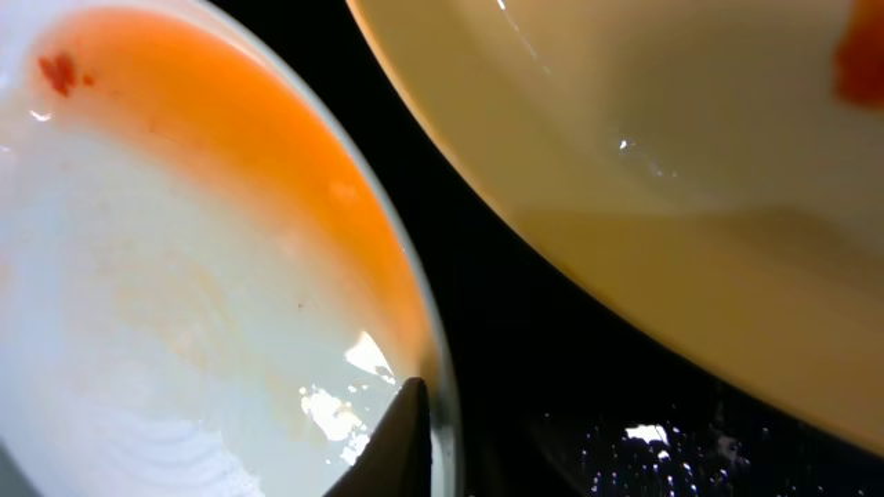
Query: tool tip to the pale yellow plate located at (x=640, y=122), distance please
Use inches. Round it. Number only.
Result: 3
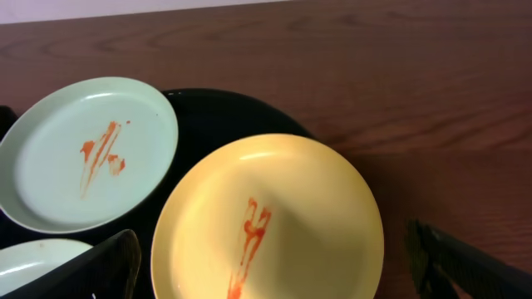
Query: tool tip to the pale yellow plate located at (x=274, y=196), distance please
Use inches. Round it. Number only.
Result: 6
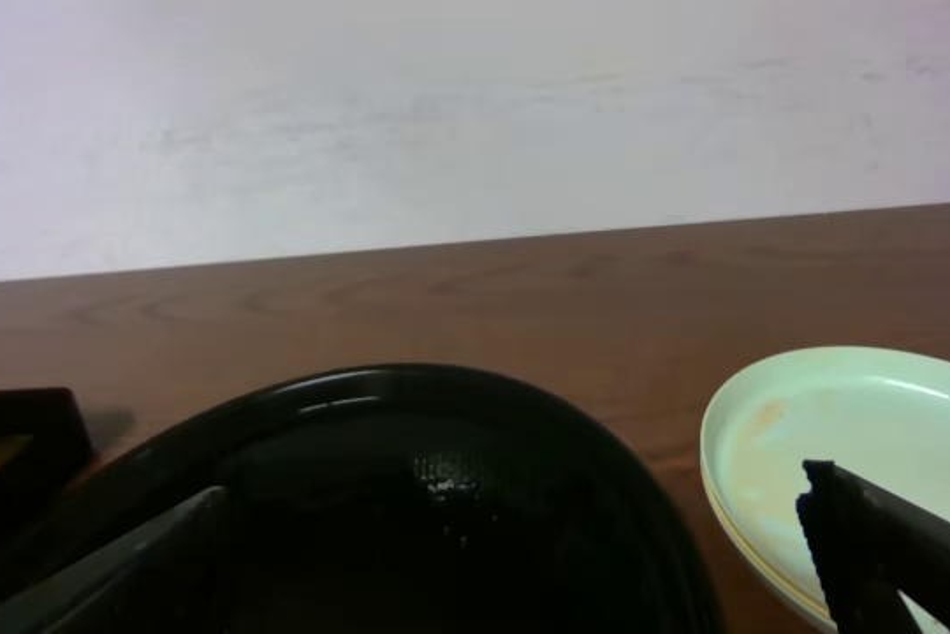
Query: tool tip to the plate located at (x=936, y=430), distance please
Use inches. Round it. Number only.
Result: 12
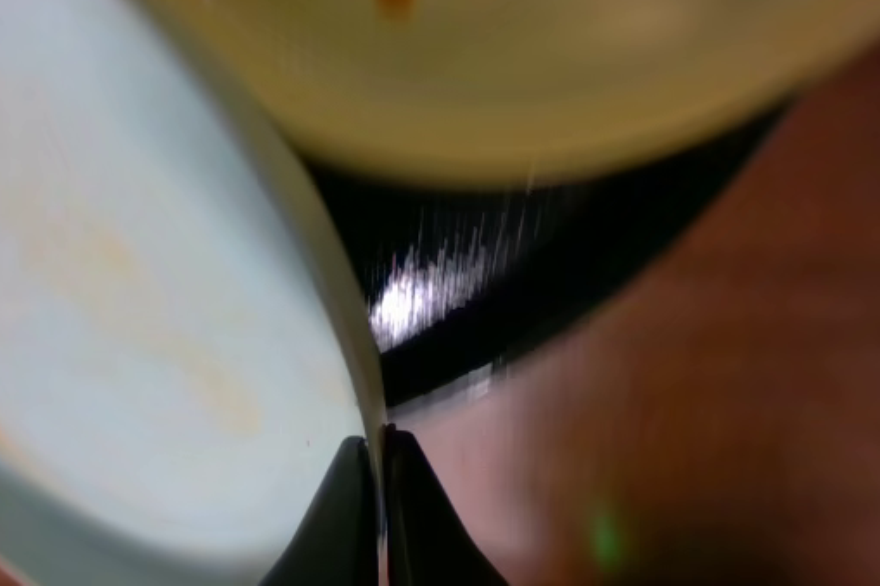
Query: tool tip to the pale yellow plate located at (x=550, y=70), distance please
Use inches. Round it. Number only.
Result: 4
